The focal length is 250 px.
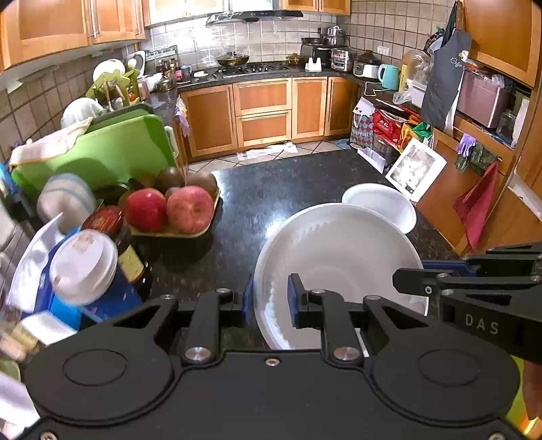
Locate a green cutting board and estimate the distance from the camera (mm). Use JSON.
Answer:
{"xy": [98, 152], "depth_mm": 423}

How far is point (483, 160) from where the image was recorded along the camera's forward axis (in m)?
1.054

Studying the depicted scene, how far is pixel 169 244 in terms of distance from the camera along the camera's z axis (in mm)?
420

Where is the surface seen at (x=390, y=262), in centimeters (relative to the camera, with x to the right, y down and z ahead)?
(9.2, 3.2, 18.5)

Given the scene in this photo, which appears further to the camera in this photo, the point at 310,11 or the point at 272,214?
the point at 310,11

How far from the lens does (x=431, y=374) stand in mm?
45

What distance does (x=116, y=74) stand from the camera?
1.203 m

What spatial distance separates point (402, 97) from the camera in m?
1.639

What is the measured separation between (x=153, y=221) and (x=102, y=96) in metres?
1.544

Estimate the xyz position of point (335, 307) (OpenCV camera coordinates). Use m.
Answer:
(0.023, 0.033, 0.091)

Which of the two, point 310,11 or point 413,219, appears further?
point 310,11

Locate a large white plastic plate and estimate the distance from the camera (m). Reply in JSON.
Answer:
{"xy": [338, 257], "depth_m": 0.197}

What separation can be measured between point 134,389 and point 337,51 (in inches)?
115.29

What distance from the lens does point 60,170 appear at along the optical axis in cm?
40.3

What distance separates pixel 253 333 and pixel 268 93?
2.467 metres

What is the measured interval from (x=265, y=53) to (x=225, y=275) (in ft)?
9.783

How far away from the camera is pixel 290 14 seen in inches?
74.39

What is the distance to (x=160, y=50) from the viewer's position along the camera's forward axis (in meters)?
2.025

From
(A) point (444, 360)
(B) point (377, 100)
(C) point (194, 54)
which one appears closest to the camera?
(A) point (444, 360)
